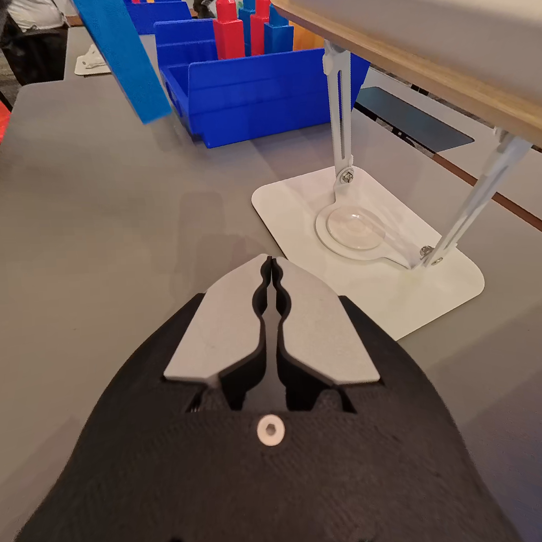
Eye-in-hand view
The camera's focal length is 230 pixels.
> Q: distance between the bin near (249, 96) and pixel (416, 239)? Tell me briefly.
Approximately 282 millimetres.
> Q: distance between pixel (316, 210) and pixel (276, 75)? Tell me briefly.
Approximately 194 millimetres.
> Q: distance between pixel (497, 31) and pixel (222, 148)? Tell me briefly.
Approximately 336 millimetres.
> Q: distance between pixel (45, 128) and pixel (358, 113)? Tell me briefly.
Approximately 534 millimetres.
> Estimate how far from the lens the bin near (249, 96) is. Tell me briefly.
Depth: 308 millimetres.
